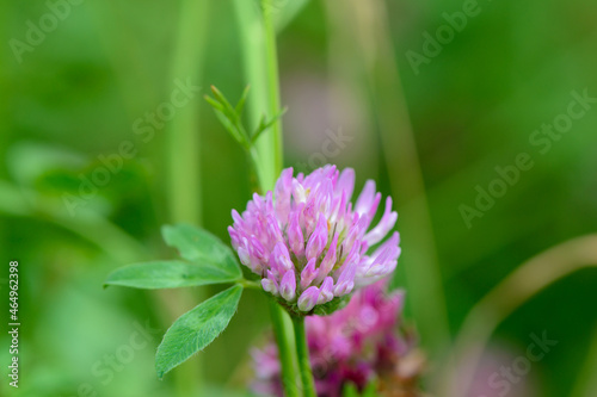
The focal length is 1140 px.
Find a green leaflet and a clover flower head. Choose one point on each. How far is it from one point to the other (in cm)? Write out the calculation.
Green leaflet: at (168, 275), depth ≈ 17.6 cm
Clover flower head: at (315, 237), depth ≈ 16.5 cm
Difference across the image ≈ 2.3 cm
Depth difference = 17.6 - 16.5 = 1.1 cm
Straight-line distance = √(difference across the image² + depth difference²) = √(2.3² + 1.1²) = 2.5 cm
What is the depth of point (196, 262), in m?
0.183
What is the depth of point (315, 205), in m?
0.169
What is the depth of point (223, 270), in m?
0.178
